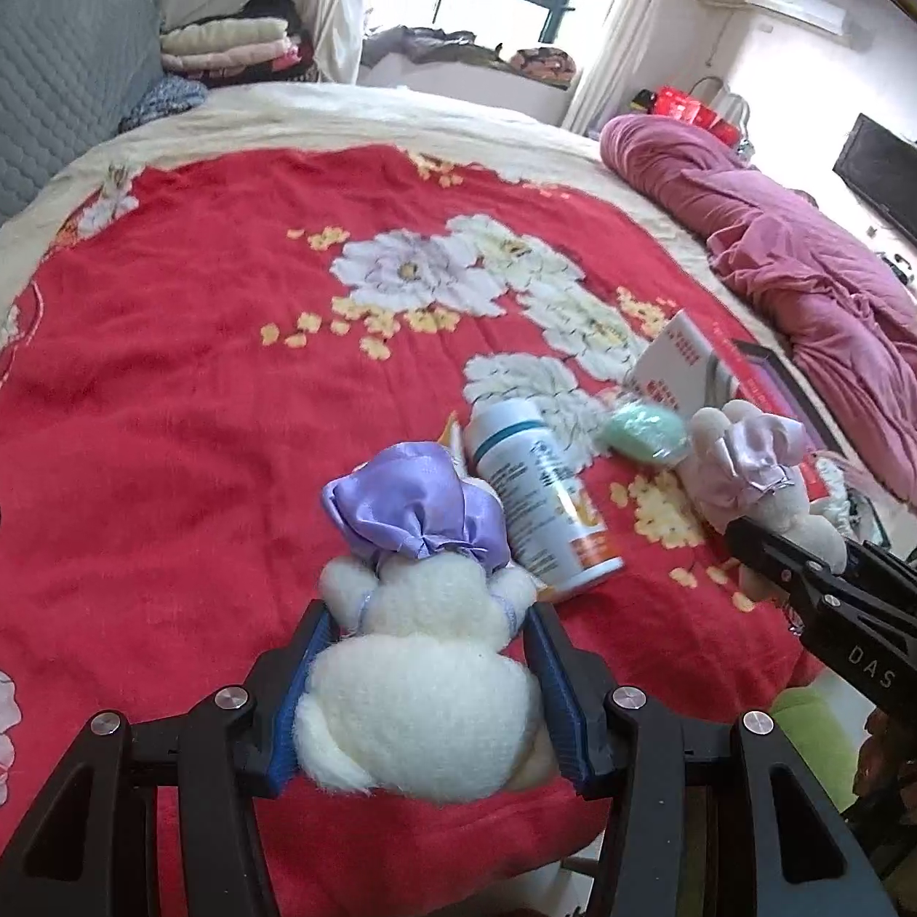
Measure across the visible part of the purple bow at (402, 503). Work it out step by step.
True span ≈ 5.1 cm
Endpoints: (322, 499), (502, 510)
Span in the image = √((502 - 322)² + (510 - 499)²) = 180 px
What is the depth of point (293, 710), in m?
0.08
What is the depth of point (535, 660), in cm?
10.1
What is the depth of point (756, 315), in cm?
62.3
